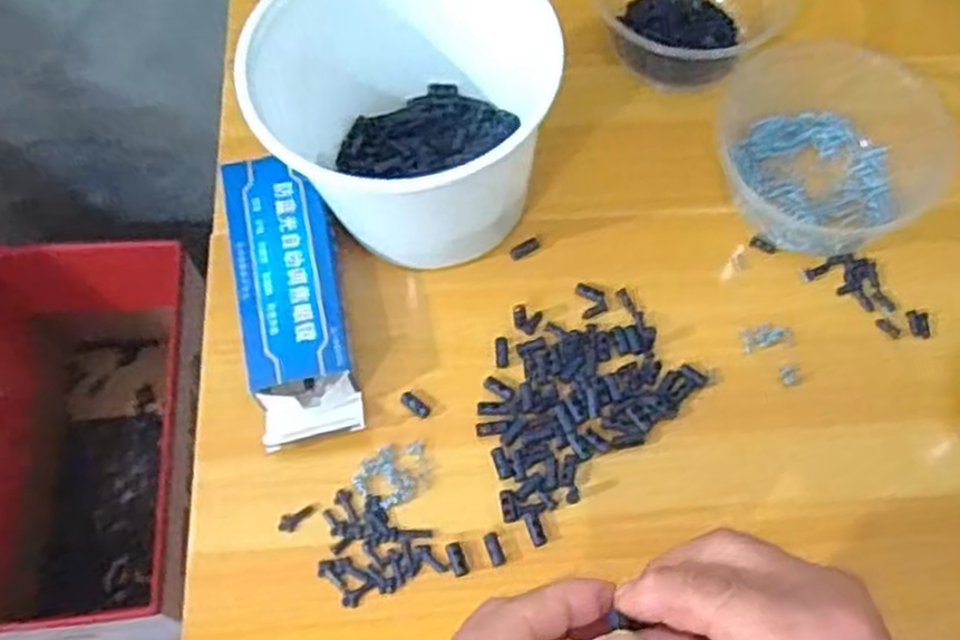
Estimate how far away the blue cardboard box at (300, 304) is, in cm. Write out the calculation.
Opposite edges: (265, 157), (313, 439)
Physical size ≈ 16.6 cm
Apparent size = √((313 − 265)² + (439 − 157)²) = 286 px
Focal length ≈ 870 px
Distance from the camera = focal length × physical size ÷ apparent size = 870 × 16.6 ÷ 286 = 50.5 cm
